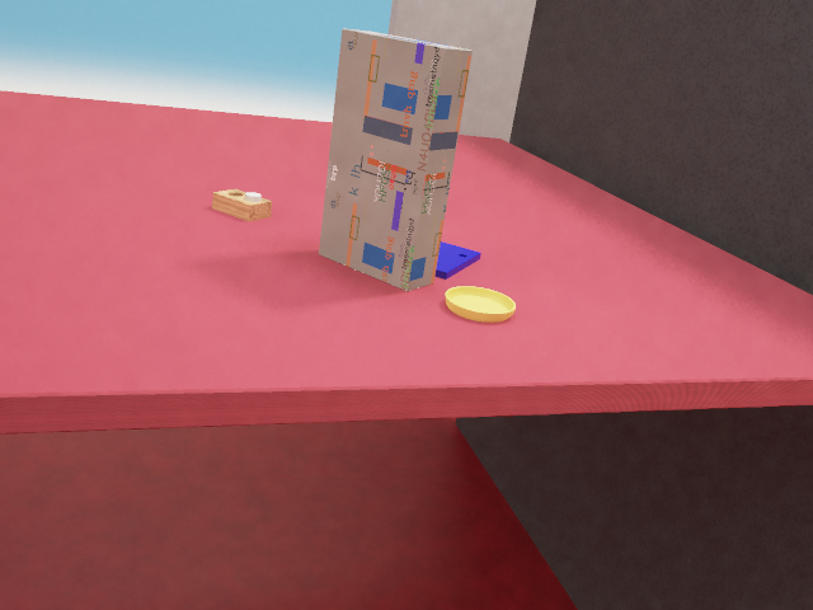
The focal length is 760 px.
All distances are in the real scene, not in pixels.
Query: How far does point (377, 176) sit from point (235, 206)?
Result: 9.2 inches
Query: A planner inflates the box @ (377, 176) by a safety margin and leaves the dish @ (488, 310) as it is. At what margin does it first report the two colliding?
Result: 1.3 inches
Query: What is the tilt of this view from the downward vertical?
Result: 68°
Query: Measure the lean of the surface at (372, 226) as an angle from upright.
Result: 0°
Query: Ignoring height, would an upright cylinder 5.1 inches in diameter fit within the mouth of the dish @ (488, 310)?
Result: no
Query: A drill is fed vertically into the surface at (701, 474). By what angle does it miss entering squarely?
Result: 90°
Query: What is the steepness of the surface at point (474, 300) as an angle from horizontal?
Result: 2°
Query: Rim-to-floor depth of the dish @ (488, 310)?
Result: 0.3 inches
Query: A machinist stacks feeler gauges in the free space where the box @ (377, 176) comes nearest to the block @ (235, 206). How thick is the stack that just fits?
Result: 4.9 inches
